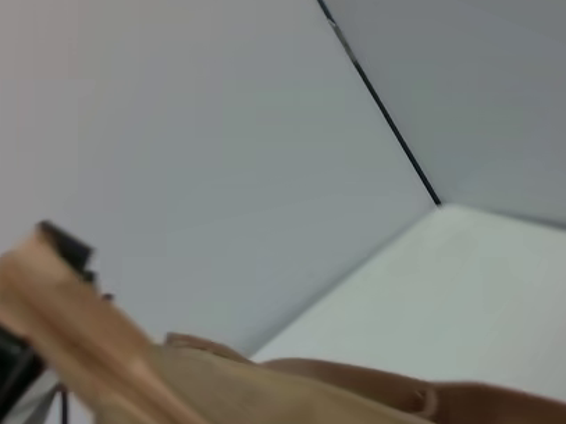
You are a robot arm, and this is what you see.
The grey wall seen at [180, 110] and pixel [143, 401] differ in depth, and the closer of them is pixel [143, 401].
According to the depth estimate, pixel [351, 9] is 0.778 m from the camera.
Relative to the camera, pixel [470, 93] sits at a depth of 0.698 m.
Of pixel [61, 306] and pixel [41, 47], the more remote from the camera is pixel [41, 47].
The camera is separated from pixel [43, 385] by 0.271 m.
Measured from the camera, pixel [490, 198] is 0.788 m away.
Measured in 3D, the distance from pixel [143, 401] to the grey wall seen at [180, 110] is 0.589 m.
